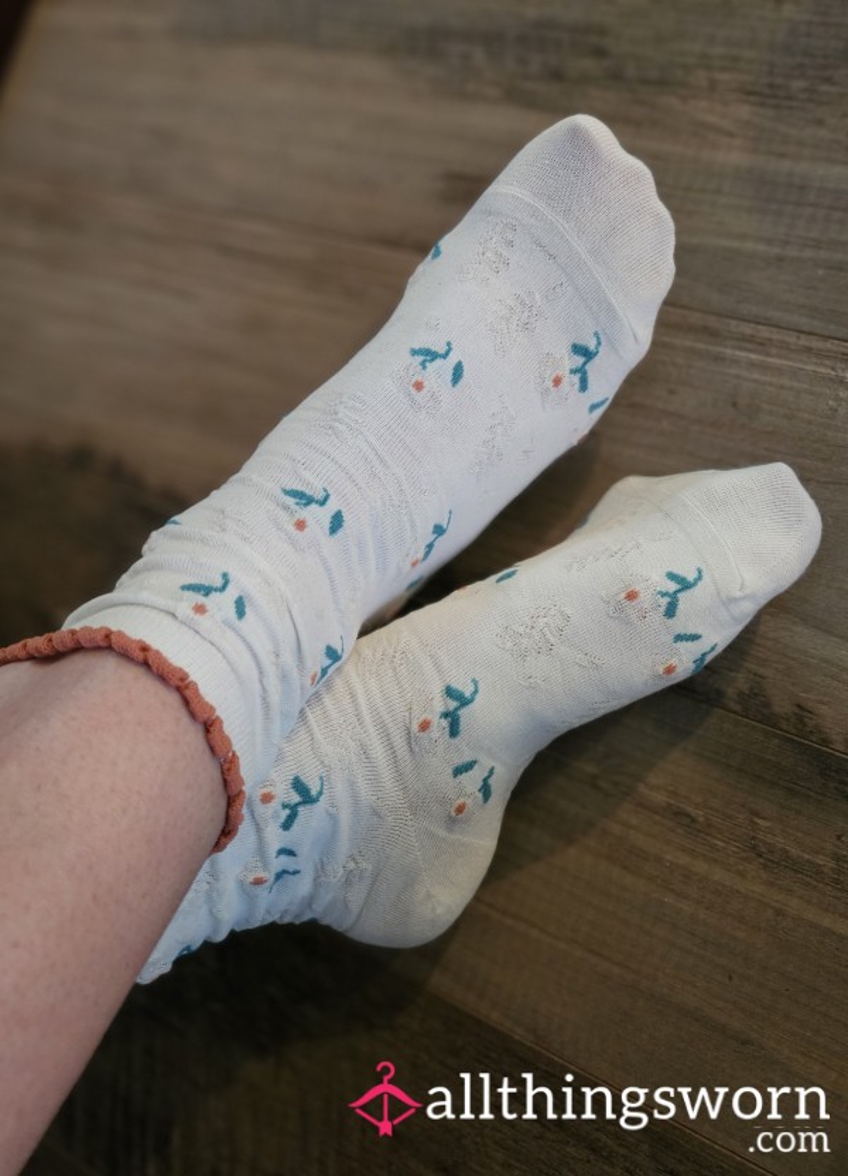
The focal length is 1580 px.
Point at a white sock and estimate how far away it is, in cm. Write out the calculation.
Position in the image: (404, 438)
Edge pixels: (173, 676), (648, 173)
Apparent size = √((648 - 173)² + (676 - 173)²) = 692 px
Physical size ≈ 25.0 cm
Depth = focal length × physical size / apparent size = 1580 × 25.0 / 692 = 57.1 cm
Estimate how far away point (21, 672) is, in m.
0.484
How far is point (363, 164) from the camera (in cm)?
67.7
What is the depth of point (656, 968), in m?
0.574
